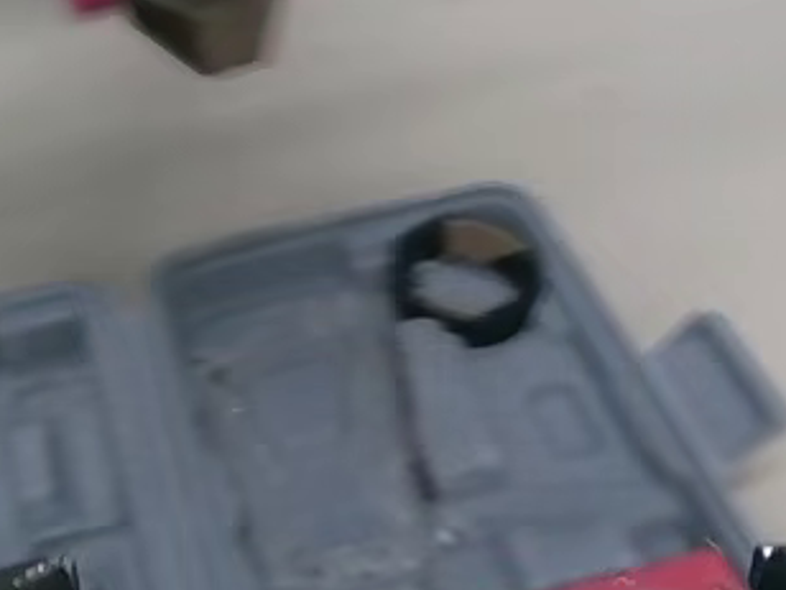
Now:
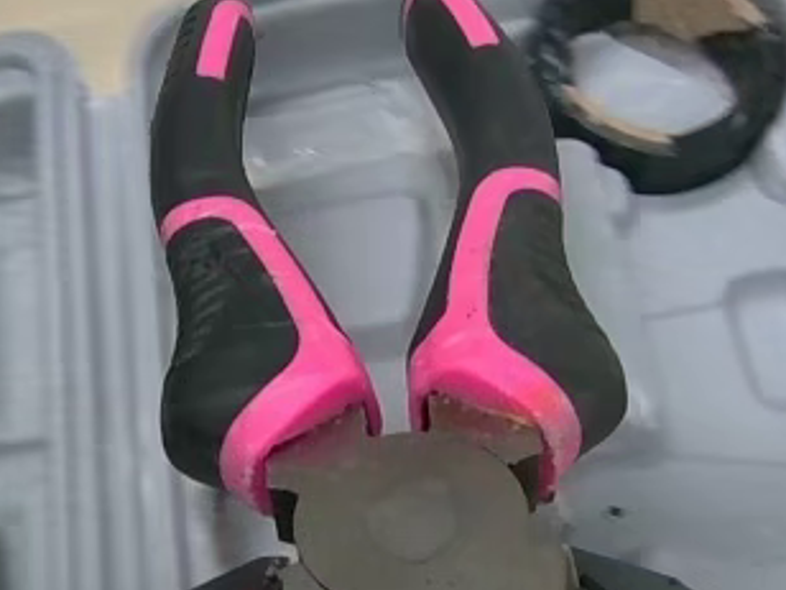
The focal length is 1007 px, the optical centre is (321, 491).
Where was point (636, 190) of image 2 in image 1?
[466, 345]
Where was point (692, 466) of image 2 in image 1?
[526, 489]
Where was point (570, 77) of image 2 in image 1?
[418, 285]
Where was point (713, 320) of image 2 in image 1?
[522, 413]
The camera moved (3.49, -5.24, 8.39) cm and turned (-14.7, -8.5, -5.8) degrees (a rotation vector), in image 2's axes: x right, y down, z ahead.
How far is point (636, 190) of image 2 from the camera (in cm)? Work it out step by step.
Same point in image 1: (466, 345)
Lens distortion: small
Corrected for the turn = (466, 345) rotated by (14.7, 8.5, 5.8) degrees = (670, 80)
Shift in y = 80 - 190 = -110 px
Pixels from centre = 80 - 491 = -411 px
Depth = (focal length × move down - pixels from centre × move ahead) / shift = (1007 × (-5.24) - (-411) × 8.39) / (-110) = (-5276.68 - (-3448.29)) / (-110) = -1828.39 / (-110) = 16.6 cm
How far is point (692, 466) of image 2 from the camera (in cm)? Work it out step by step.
Same point in image 1: (526, 489)
Lens distortion: small
Corrected for the turn = (526, 489) rotated by (14.7, 8.5, 5.8) degrees = (711, 250)
Shift in y = 250 - 466 = -216 px
Pixels from centre = 250 - 491 = -241 px
Depth = (focal length × move down - pixels from centre × move ahead) / shift = (1007 × (-5.24) - (-241) × 8.39) / (-216) = (-5276.68 - (-2021.99)) / (-216) = -3254.69 / (-216) = 15.1 cm
